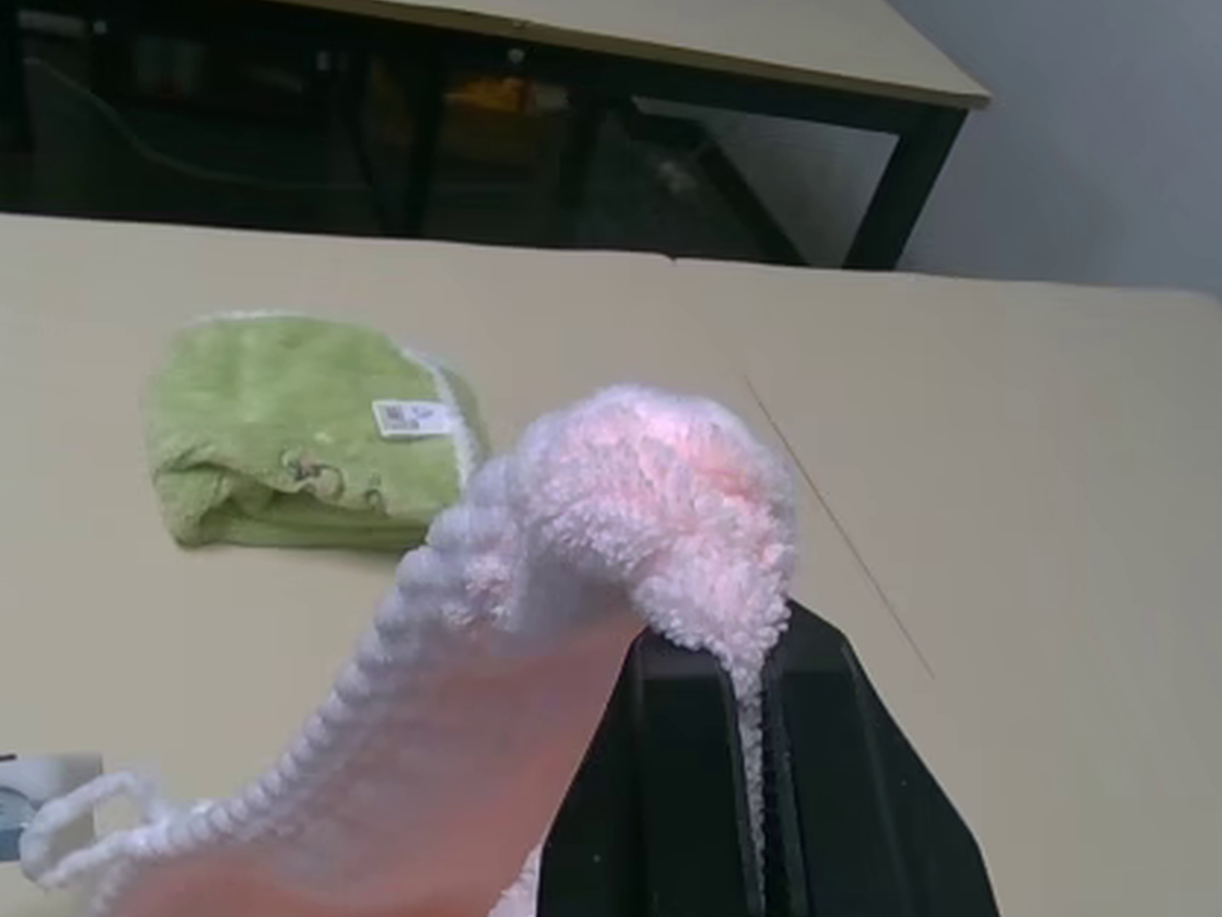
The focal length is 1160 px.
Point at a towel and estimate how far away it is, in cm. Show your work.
Position in the image: (297, 432)
Endpoints: (147, 426), (478, 436)
Span in pixels = sqrt((478 - 147)^2 + (436 - 426)^2) = 331 px
Actual span ≈ 14.6 cm
Distance from the camera = focal length * actual span / span in pixels = 1160 * 14.6 / 331 = 51.2 cm
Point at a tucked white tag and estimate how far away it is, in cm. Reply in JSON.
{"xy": [402, 417], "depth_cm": 53.5}
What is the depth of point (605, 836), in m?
0.094
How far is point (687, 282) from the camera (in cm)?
79.8
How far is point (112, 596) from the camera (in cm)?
46.4
